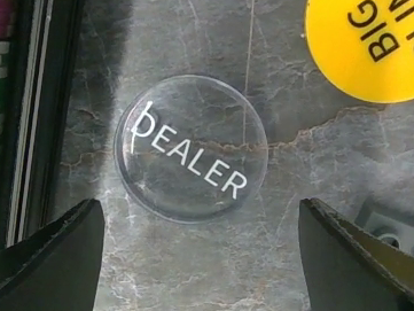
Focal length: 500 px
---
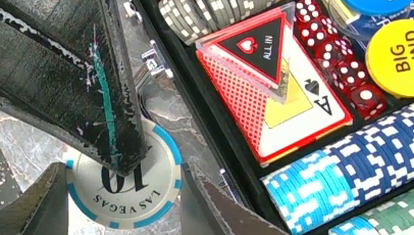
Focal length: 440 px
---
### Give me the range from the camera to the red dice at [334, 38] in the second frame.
Roughly 317 mm.

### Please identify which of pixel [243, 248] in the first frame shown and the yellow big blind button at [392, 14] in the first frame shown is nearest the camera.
The yellow big blind button at [392, 14] in the first frame shown.

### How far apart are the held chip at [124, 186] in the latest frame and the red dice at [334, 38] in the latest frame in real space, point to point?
Roughly 218 mm.

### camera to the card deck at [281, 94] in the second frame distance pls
Roughly 295 mm.

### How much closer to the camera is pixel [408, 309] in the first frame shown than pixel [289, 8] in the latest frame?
241 mm.

